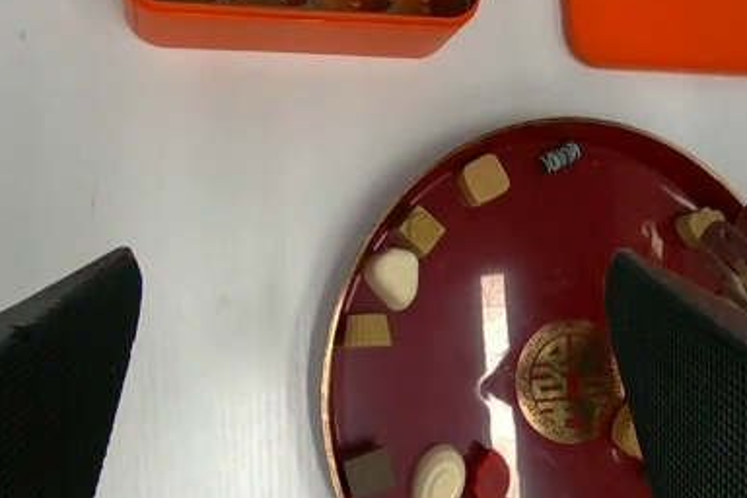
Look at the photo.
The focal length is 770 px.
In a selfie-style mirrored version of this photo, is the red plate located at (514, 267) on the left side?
yes
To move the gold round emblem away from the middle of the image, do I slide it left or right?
right
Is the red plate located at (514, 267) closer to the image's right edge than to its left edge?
yes
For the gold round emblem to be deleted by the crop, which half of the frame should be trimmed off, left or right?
right
